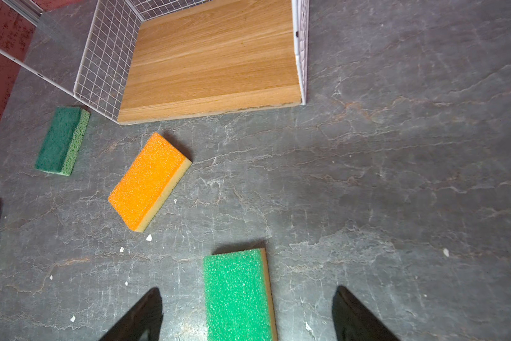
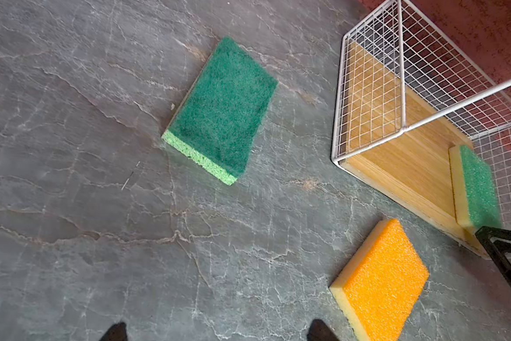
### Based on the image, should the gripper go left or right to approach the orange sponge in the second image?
right

